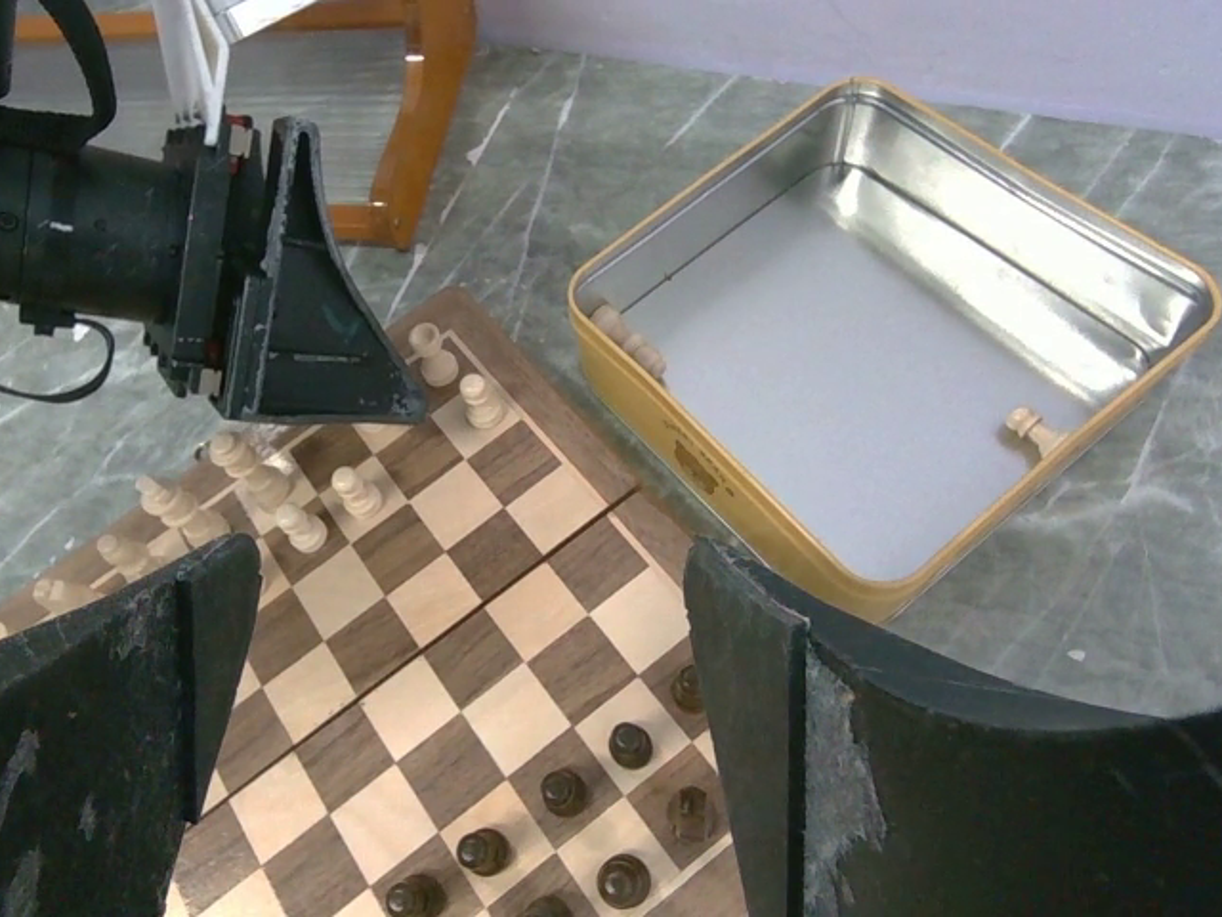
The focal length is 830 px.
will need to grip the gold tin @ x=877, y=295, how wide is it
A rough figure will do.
19 cm
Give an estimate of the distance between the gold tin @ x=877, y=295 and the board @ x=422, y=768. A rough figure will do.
29 cm
